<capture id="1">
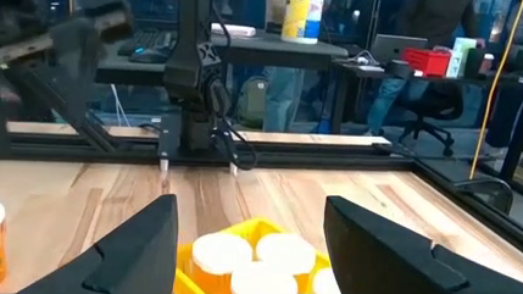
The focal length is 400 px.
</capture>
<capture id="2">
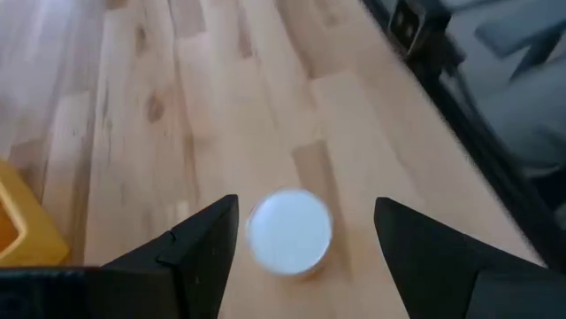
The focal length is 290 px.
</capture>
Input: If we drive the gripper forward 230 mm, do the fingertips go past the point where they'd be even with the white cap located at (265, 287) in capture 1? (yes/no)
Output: yes
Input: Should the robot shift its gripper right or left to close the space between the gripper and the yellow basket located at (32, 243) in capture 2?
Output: left
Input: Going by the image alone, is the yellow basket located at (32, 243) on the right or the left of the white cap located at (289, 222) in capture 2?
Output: left
